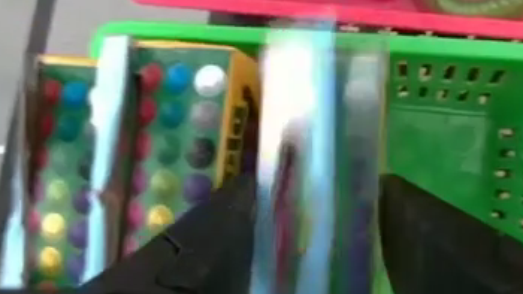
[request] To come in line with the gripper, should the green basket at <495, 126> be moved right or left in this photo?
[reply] left
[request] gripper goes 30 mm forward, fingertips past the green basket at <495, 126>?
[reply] no
